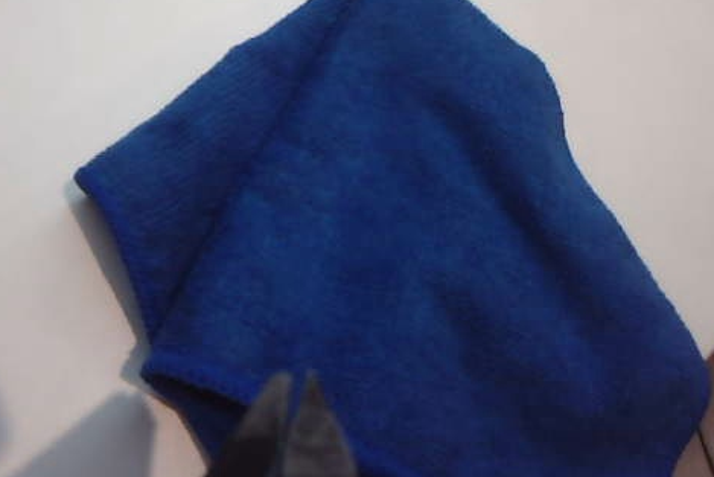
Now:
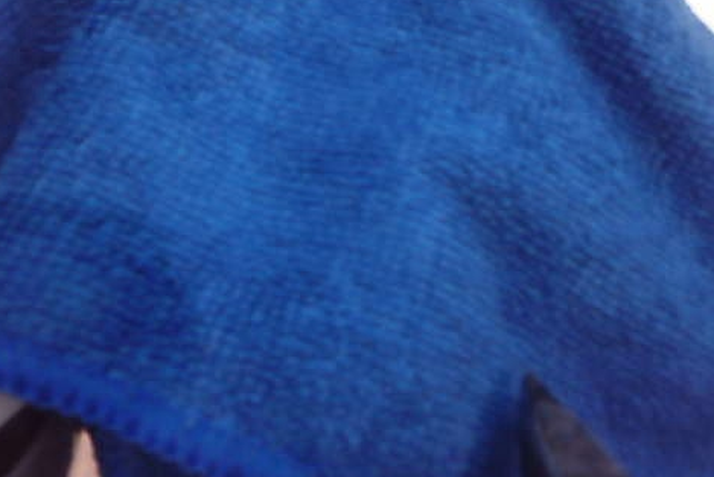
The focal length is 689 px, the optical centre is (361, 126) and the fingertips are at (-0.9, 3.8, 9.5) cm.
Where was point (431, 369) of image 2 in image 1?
[423, 391]
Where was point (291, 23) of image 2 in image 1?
[342, 194]
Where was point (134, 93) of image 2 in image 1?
[264, 233]
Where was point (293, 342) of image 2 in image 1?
[348, 373]
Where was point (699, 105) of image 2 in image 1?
[573, 244]
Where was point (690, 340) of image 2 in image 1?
[573, 382]
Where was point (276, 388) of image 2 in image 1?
[341, 397]
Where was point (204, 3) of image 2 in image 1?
[297, 183]
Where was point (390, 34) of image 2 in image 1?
[398, 200]
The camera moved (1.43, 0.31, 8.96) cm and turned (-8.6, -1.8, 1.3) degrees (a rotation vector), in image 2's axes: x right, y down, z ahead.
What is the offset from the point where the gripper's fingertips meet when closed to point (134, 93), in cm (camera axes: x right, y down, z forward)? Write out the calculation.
Same point in image 1: (264, 233)
Lens distortion: small
Corrected for the turn = (264, 233) rotated by (8.6, 1.8, -1.3) degrees = (288, 130)
Parallax in x = 288 − 134 = 154 px
Pixels from centre = 288 − 361 = -73 px
Depth = (focal length × move right − pixels from centre × move ahead) ÷ parallax = (689 × 1.43 − (-73) × 8.96) ÷ 154 = (985.27 − (-654.08)) ÷ 154 = 1639.35 ÷ 154 = 10.6 cm
Right of the camera = (x − centre x) × depth ÷ focal length = (134 − 361) × 10.6 ÷ 689 = -3.5 cm
Down from the camera = (y − centre y) × depth ÷ focal length = (93 − 126) × 10.6 ÷ 689 = -0.5 cm
Offset = (right, down, depth) − fingertips = (-3.5, -0.5, 10.6) − (-0.9, 3.8, 9.5) = (-2.6, -4.3, 1.1) cm
Would closing now pinch that exact spot? no
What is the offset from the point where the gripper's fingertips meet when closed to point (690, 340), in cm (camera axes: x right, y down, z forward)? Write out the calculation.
Same point in image 1: (573, 382)
Lens distortion: small
Corrected for the turn = (573, 382) rotated by (8.6, 1.8, -1.3) degrees = (592, 267)
Parallax in x = 592 − 690 = -98 px
Pixels from centre = 592 − 361 = 231 px
Depth = (focal length × move right − pixels from centre × move ahead) ÷ parallax = (689 × 1.43 − 231 × 8.96) ÷ (-98) = (985.27 − 2069.76) ÷ (-98) = -1084.49 ÷ (-98) = 11.1 cm
Right of the camera = (x − centre x) × depth ÷ focal length = (690 − 361) × 11.1 ÷ 689 = 5.3 cm
Down from the camera = (y − centre y) × depth ÷ focal length = (340 − 126) × 11.1 ÷ 689 = 3.4 cm
Offset = (right, down, depth) − fingertips = (5.3, 3.4, 11.1) − (-0.9, 3.8, 9.5) = (6.2, -0.4, 1.6) cm
Would closing now pinch that exact spot? no
